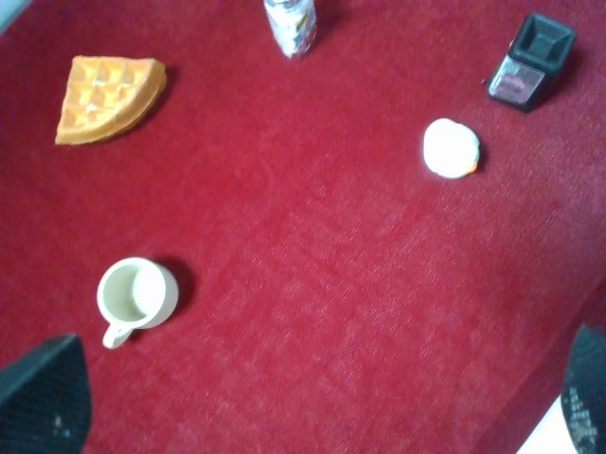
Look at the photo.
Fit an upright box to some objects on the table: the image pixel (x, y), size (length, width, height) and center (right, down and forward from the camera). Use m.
black plastic container: [542, 45]; [0.040, 0.040, 0.085]; [0.176, -0.124, 0.458] m
white round object: [451, 148]; [0.047, 0.041, 0.034]; [0.121, -0.062, 0.477] m
white toy cup: [133, 293]; [0.067, 0.059, 0.039]; [-0.132, 0.061, 0.476] m
waffle piece: [106, 96]; [0.080, 0.078, 0.037]; [-0.166, -0.106, 0.512] m

